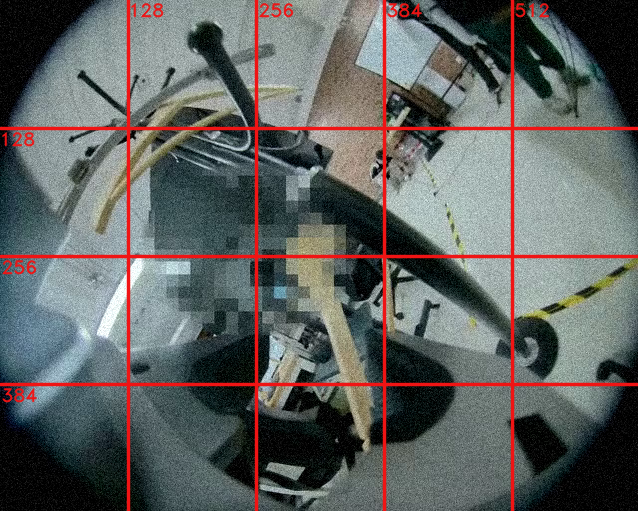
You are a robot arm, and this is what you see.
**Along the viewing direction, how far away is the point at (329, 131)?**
approx. 2869 millimetres

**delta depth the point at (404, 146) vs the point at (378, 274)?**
approx. 1183 millimetres

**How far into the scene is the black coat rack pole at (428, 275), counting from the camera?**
approx. 159 millimetres

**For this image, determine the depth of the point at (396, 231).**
approx. 145 millimetres

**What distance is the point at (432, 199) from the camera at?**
approx. 1468 millimetres

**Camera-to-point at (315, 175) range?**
approx. 138 millimetres

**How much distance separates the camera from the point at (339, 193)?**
approx. 142 millimetres

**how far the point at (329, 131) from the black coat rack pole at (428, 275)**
approx. 3900 millimetres

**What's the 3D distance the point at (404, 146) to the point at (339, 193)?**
approx. 3257 millimetres

